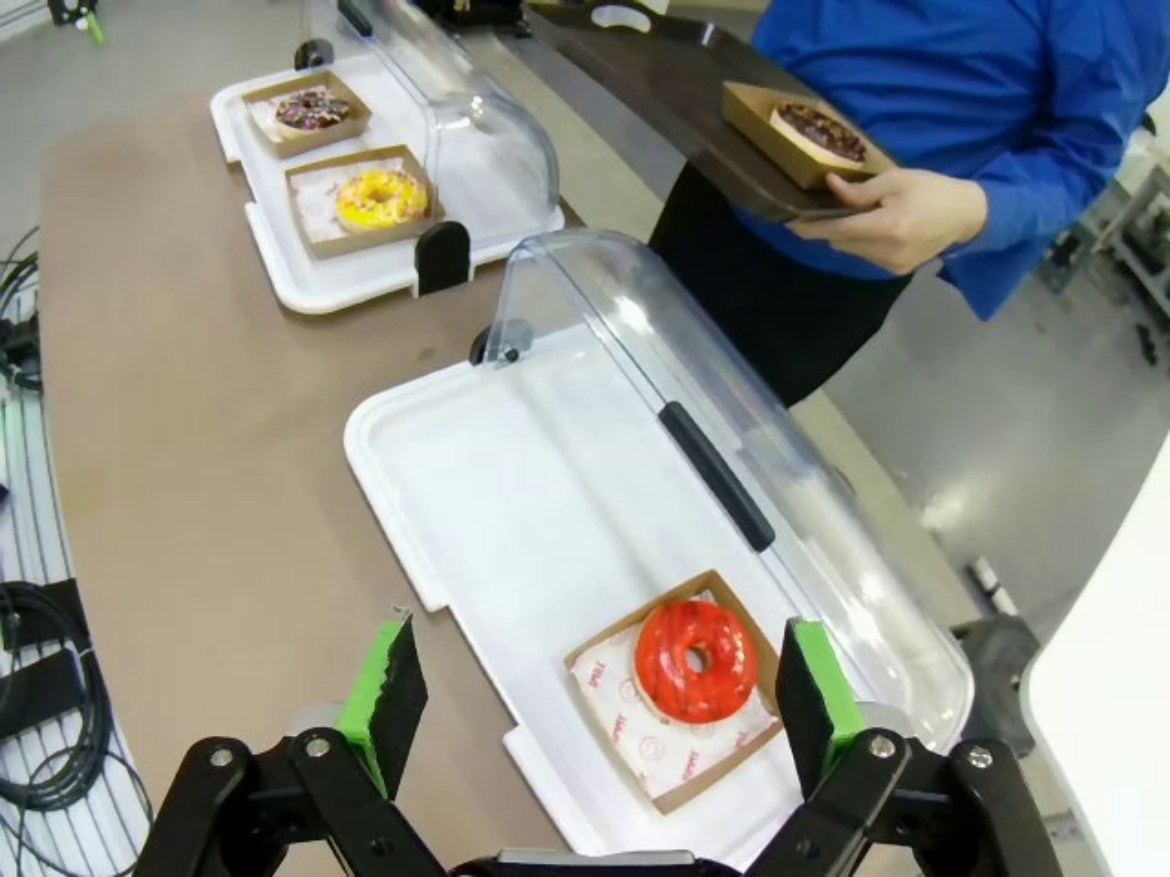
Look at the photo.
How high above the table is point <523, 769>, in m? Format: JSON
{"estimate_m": 0.025}
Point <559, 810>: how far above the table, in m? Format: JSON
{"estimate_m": 0.026}
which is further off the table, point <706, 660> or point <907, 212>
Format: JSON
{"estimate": "point <907, 212>"}
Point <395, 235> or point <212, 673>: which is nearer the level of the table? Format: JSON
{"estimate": "point <212, 673>"}
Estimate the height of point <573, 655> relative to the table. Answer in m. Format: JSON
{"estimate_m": 0.026}
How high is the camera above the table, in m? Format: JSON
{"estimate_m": 0.478}
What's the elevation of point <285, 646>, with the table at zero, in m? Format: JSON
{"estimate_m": 0.000}
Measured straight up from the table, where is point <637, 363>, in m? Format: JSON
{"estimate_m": 0.191}
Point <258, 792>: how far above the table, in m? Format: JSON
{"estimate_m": 0.370}
